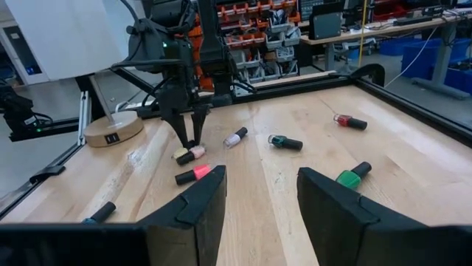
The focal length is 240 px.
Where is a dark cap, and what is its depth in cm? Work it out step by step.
Pixel: (186, 177)
Edge pixels: (175, 181), (194, 174)
Apparent span = √((194 - 175)² + (181 - 174)²) = 20 px
Physical span ≈ 3.1 cm
Distance from the camera = focal length × physical span / apparent span = 240 × 3.1 / 20 = 37.2 cm
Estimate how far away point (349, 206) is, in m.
0.066
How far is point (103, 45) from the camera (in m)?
0.493
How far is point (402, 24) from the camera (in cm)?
211.2
